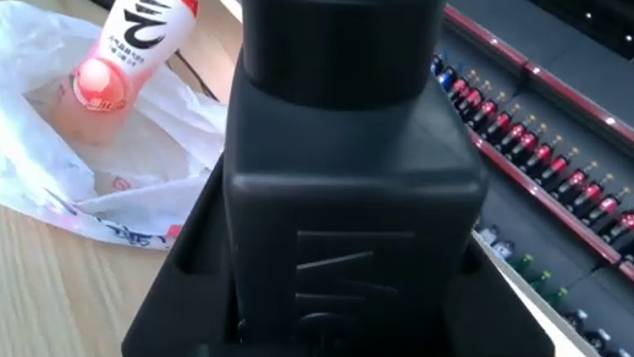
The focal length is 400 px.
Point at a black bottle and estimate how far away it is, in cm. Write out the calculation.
Location: (551, 174)
Edge pixels: (539, 184), (577, 149)
Span in pixels = sqrt((577 - 539)**2 + (184 - 149)**2) = 52 px
Actual span ~ 23.8 cm
Distance from the camera = focal length * actual span / span in pixels = 400 * 23.8 / 52 = 183.1 cm
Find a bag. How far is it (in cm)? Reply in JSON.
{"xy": [36, 175], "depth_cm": 26.0}
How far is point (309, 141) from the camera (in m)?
0.061
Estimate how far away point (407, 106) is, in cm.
6.6
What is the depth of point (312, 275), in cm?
6.5
